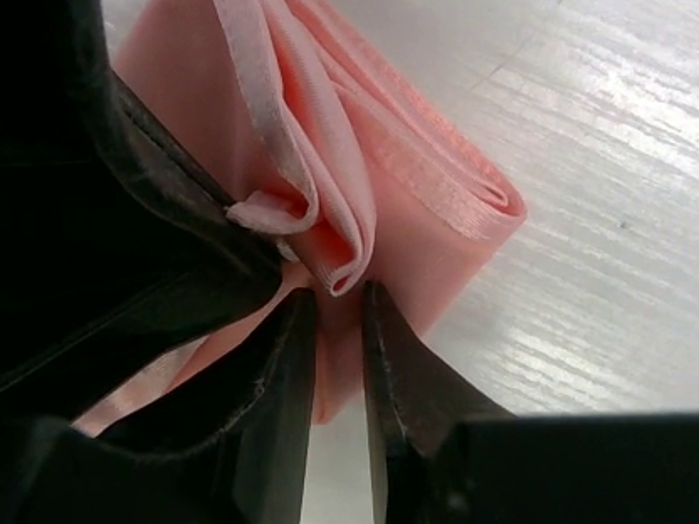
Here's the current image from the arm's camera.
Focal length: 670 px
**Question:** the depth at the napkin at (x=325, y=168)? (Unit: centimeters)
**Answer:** 12.0 centimeters

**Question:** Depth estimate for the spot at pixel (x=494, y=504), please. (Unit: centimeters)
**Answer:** 3.2 centimeters

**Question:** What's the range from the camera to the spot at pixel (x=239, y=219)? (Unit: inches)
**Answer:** 4.4 inches

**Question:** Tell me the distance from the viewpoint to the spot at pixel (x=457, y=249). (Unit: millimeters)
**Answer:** 137 millimeters

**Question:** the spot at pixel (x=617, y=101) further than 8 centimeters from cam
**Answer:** yes

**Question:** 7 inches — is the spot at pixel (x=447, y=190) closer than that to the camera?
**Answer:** yes

